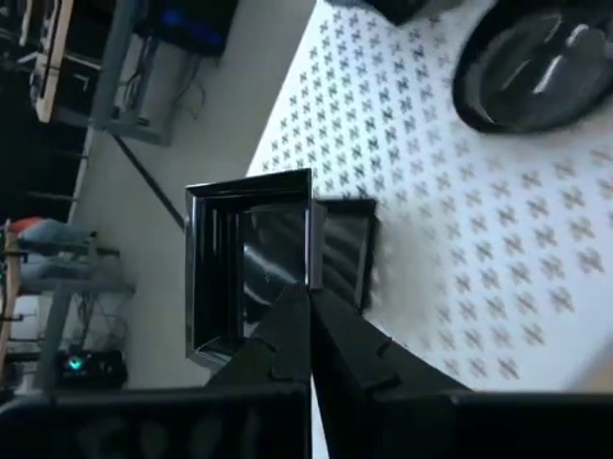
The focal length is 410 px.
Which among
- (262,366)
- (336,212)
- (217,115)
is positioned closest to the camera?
(262,366)

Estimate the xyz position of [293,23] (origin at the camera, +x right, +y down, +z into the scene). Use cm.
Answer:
(-6.2, -91.1, 182.7)

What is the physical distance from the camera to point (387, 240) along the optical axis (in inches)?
8.16

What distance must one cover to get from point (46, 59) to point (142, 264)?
1399 mm

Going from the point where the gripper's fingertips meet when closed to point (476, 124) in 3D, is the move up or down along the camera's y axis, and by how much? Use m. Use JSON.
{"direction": "up", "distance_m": 0.059}

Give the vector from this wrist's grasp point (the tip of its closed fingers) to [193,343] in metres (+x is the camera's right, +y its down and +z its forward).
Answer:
(-0.042, 0.021, 0.034)

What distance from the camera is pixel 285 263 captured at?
5.60 inches

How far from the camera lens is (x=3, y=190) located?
3487 mm

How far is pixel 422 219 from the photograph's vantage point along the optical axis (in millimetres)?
195

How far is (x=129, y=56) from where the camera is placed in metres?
2.589

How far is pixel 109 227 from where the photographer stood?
3.498 metres

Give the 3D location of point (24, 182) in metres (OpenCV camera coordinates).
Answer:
(-2.567, -0.426, 3.562)

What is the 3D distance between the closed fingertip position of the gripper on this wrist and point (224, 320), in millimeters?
54

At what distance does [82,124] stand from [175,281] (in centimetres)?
110.4

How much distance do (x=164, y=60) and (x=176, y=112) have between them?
1.392 feet

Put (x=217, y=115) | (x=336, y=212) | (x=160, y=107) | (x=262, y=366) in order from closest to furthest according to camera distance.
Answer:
1. (x=262, y=366)
2. (x=336, y=212)
3. (x=217, y=115)
4. (x=160, y=107)

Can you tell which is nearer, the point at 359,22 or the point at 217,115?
the point at 359,22

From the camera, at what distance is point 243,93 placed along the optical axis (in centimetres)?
207.0

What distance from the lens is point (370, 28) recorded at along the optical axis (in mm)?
231

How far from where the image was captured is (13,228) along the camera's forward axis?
9.235 feet

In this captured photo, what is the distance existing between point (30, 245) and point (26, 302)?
1.727 feet

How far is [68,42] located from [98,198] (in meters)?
1.904

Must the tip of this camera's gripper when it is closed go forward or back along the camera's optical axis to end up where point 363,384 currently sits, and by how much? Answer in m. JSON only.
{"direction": "back", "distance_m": 0.047}

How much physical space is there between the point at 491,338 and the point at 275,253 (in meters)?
0.091

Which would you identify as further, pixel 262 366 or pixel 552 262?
pixel 552 262

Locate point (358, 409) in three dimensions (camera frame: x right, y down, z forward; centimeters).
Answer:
(0.8, 2.9, 6.6)

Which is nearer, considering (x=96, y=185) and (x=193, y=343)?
(x=193, y=343)
